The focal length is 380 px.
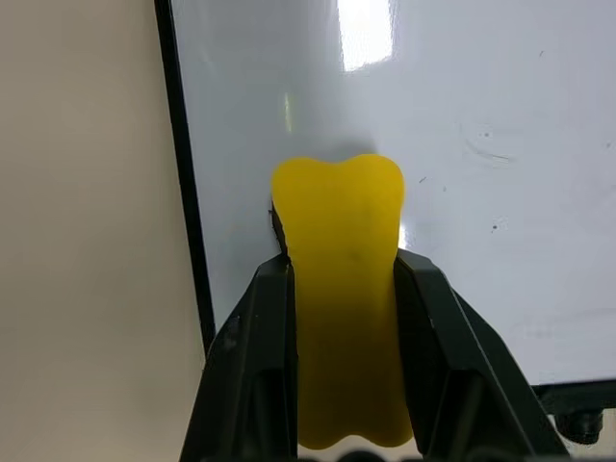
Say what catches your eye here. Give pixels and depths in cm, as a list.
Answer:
- yellow eraser [341, 241]: 8.5 cm

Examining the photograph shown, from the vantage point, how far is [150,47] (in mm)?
96

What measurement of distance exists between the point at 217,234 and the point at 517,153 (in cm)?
8.3

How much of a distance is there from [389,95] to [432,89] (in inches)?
0.44

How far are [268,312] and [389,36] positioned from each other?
0.244 ft

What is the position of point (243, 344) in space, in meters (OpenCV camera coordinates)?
(-0.010, 0.019, 0.065)

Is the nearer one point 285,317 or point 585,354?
point 285,317

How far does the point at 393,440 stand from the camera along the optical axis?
80mm

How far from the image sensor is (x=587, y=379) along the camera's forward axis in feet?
0.356

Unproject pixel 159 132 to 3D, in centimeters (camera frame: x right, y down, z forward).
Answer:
(-3.8, -2.6, 9.9)

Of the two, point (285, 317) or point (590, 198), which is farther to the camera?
point (590, 198)

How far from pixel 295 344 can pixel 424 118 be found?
0.065 metres

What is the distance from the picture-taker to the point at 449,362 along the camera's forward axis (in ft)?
0.200

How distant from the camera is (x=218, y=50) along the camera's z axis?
9.6cm

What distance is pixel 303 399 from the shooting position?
82mm

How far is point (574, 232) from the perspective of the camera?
102 millimetres

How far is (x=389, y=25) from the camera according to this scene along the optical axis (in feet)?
0.311
